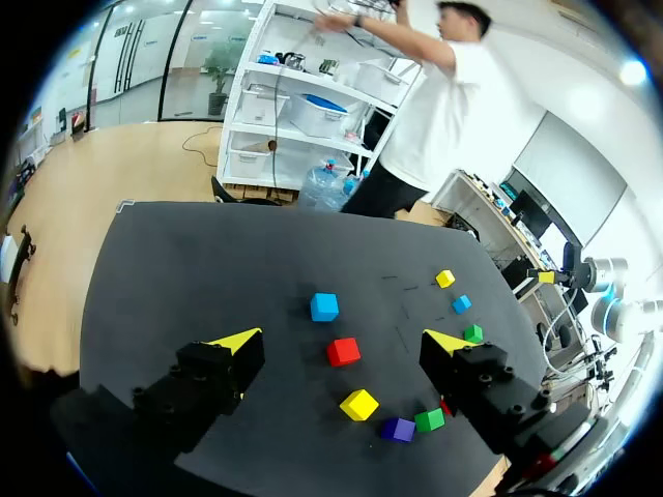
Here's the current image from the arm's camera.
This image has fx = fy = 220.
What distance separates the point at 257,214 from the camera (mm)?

393 millimeters

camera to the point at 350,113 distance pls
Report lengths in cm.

165.3 centimeters

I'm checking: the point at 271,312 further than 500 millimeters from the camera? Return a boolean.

false

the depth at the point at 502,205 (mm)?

2142 millimeters

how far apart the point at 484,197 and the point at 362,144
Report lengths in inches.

67.9 inches

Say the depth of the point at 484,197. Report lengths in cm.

223.9 centimeters

